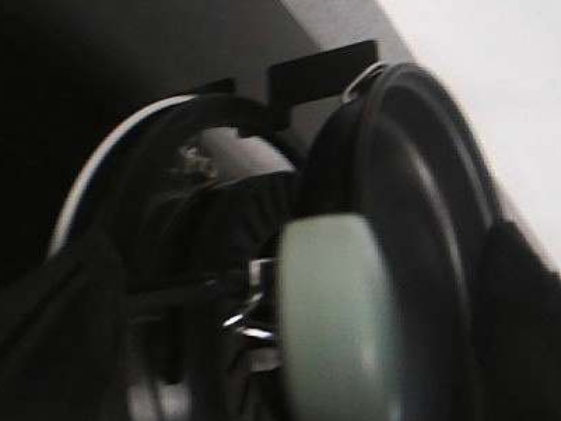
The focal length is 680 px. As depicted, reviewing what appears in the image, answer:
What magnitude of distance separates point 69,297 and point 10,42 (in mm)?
135

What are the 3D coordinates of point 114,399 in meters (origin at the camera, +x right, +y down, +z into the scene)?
(-0.042, 0.048, 0.186)

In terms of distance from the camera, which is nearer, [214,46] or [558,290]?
[558,290]

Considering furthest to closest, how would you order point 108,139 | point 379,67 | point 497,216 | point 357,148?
point 497,216 > point 379,67 > point 108,139 > point 357,148

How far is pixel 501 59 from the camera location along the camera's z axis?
0.507m

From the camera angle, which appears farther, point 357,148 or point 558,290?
point 357,148

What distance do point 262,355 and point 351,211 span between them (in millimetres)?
64

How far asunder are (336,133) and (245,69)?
128mm

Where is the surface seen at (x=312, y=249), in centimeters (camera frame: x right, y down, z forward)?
(0.5, 0.6, 11.1)

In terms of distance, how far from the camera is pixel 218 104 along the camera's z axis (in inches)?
9.87

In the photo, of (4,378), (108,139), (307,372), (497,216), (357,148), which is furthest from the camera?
(497,216)

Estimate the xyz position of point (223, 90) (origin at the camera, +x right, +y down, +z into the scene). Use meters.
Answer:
(-0.024, -0.051, 0.287)

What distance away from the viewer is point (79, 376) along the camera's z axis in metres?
0.099

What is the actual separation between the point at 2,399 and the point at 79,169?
147 millimetres

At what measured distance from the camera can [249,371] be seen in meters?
0.208

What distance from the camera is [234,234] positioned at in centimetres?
20.8

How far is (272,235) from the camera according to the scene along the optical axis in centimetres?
22.5

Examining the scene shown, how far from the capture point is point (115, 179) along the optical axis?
0.205 metres

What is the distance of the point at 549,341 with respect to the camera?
90 mm

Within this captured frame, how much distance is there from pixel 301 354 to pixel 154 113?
14.3 centimetres

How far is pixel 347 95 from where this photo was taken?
25.9 cm

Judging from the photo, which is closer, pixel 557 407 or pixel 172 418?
pixel 557 407

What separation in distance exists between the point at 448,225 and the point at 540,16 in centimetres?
25.5
